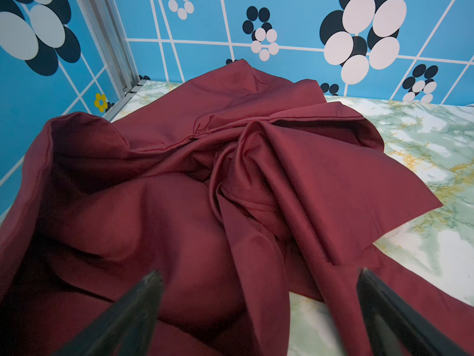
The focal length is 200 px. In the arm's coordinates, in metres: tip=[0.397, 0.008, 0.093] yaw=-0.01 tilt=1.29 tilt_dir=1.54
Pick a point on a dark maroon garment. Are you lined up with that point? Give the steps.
Dark maroon garment: pixel (177, 190)
Going straight down, the gripper lands at: (247, 324)
Gap right in the image ≈ -0.059 m
Gap up in the image ≈ 0.068 m
Image right, in the arm's axes = (cos(yaw), sin(yaw)) = (cos(-0.01), sin(-0.01)) = (1.000, -0.010)
Image up, in the arm's axes = (-sin(yaw), cos(yaw)) = (0.010, 1.000)
Move = gap right * image right + gap up * image up = -0.059 * (1.000, -0.010) + 0.068 * (0.010, 1.000) = (-0.058, 0.069) m
Goal = tip + move = (0.397, 0.008) + (-0.058, 0.069) = (0.339, 0.077) m
Distance to move = sqrt((-0.058)^2 + 0.069^2) = 0.090 m
Lined up (within 0.02 m)? 0.090 >= 0.02, so no
